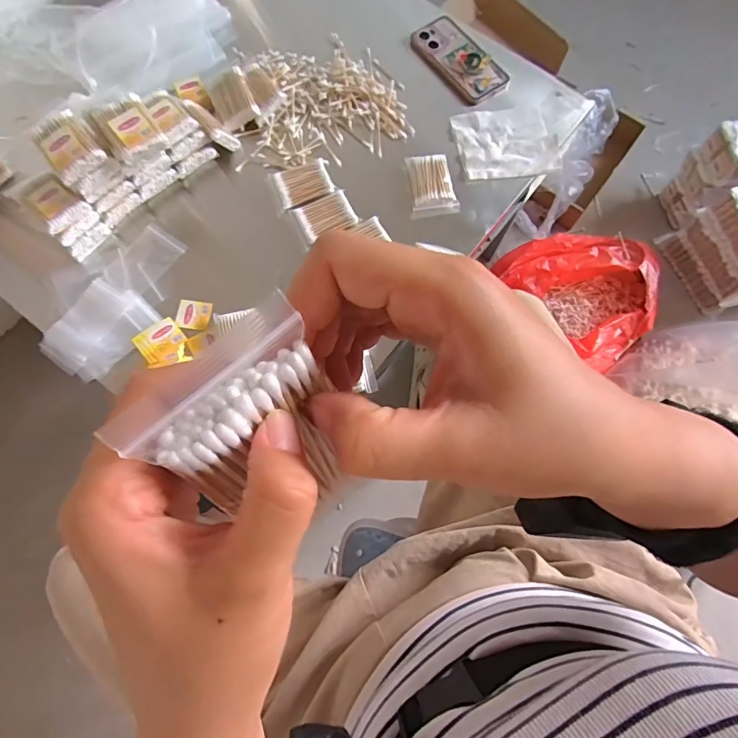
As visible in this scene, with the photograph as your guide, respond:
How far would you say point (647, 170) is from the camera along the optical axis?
3.939 ft

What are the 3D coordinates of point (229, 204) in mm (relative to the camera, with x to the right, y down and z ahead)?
(-207, -244, 693)

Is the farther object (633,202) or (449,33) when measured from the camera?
(633,202)

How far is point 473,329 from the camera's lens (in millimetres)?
141

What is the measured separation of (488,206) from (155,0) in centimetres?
58.4

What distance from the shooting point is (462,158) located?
682 mm

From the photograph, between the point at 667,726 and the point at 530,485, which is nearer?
the point at 530,485

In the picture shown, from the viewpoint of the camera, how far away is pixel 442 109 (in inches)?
28.03

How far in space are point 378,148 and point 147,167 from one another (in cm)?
31.6

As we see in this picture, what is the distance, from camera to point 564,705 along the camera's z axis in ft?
0.65

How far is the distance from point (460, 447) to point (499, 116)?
71.5cm

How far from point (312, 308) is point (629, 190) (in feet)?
4.54

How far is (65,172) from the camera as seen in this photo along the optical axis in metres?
0.54

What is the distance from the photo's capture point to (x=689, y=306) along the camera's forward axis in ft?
3.61

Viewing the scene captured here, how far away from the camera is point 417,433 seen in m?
0.14

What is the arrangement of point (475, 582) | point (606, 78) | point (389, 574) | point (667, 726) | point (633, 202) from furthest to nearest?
1. point (606, 78)
2. point (633, 202)
3. point (389, 574)
4. point (475, 582)
5. point (667, 726)

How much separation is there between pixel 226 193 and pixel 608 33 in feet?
4.24

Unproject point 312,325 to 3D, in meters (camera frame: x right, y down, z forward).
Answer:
(-0.019, -0.014, 0.154)

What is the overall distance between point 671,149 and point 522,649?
1.27m

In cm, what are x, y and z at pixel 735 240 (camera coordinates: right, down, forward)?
(74.7, -26.2, 95.2)

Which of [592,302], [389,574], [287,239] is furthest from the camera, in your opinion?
[592,302]

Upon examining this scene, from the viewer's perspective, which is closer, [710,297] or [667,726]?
[667,726]

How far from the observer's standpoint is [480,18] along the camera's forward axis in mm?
1169
